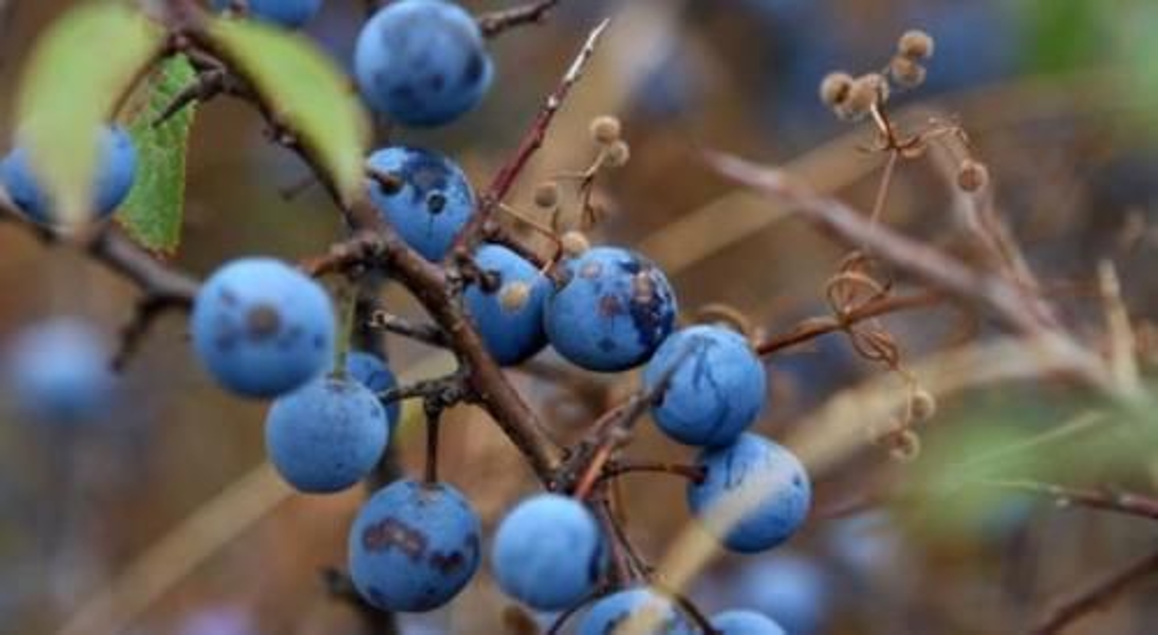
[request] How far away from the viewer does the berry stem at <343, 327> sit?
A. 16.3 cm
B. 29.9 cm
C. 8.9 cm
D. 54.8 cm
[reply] B
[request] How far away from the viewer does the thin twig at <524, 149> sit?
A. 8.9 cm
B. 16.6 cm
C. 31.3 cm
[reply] C
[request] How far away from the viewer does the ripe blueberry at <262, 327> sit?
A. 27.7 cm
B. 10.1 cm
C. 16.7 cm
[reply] A
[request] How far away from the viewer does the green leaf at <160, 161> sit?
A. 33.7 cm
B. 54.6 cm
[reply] A
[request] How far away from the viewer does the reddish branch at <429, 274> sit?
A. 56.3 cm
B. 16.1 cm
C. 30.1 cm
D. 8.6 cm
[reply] C
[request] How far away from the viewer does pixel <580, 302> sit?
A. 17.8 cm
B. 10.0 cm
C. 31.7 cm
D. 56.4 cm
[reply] C
